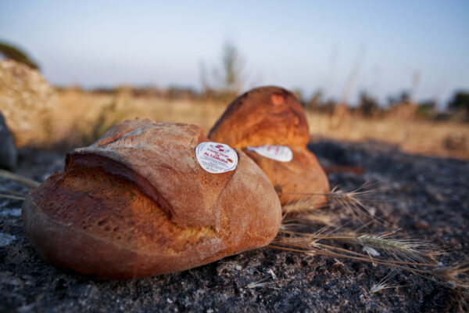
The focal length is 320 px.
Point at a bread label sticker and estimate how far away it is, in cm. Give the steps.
Position in the image: (274, 152)
Opposite edges: (248, 148), (292, 156)
Span in pixels = √((292 - 248)² + (156 - 148)²) = 45 px
Physical span ≈ 7.1 cm
Distance from the camera = focal length · physical span / span in pixels = 320 · 7.1 / 45 = 50.5 cm
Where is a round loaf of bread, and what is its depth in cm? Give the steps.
Position in the image: (148, 204)
Opposite edges: (22, 211), (277, 199)
Span in pixels = √((277 - 22)² + (211 - 199)²) = 255 px
Physical span ≈ 26.5 cm
Distance from the camera = focal length · physical span / span in pixels = 320 · 26.5 / 255 = 33.3 cm
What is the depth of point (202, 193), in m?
0.344
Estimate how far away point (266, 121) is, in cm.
53.6
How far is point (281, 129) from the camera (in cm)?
54.4
